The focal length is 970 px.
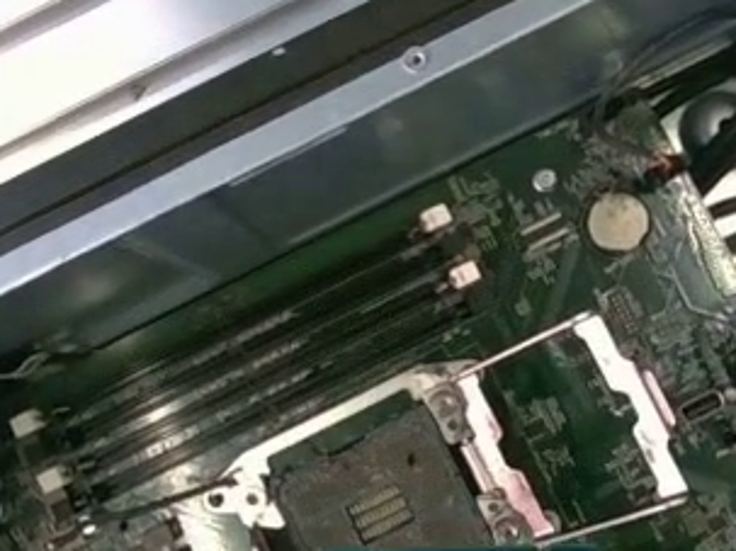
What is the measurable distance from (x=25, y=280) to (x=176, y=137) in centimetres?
3.8

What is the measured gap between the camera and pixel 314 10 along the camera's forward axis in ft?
1.163

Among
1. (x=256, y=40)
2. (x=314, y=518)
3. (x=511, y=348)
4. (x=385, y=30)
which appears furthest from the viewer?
(x=256, y=40)

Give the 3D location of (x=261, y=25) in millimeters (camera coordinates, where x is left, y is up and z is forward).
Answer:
(39, 91, 357)

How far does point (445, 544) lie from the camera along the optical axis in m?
0.311

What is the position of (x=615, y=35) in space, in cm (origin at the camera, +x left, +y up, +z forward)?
(-6.6, 6.4, 25.5)

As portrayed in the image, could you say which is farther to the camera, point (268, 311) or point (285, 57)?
point (268, 311)

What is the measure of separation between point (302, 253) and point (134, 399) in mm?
74

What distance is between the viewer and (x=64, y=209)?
180mm

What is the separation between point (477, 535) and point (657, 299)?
98 mm

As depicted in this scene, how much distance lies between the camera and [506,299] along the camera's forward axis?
0.322 m

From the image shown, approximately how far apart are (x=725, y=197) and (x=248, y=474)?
0.191m

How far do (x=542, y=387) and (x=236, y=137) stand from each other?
0.173 metres

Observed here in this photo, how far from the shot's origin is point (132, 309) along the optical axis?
0.330 metres

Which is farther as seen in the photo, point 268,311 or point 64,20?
point 64,20

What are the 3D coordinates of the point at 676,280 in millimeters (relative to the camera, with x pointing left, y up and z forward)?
(-103, -2, 319)

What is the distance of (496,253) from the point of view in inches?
12.75

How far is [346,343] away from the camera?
0.321 meters

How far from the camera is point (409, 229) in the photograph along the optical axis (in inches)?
12.66

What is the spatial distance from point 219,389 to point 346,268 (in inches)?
2.30

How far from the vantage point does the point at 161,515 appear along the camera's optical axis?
320 mm

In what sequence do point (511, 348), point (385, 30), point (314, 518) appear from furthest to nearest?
point (314, 518)
point (511, 348)
point (385, 30)

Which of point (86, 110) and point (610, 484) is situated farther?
point (86, 110)
